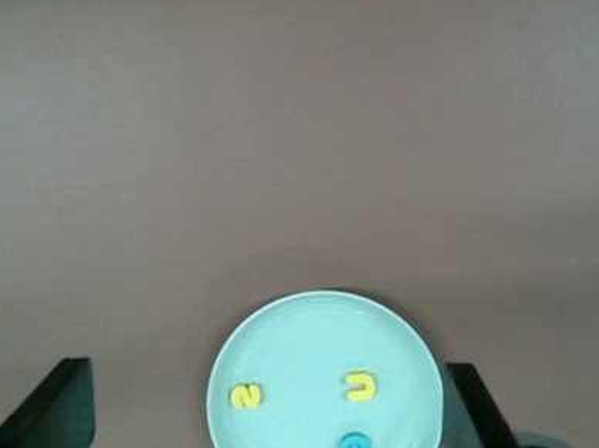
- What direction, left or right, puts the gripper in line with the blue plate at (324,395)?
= right
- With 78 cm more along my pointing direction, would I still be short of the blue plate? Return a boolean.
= false
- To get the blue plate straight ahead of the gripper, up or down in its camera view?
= down
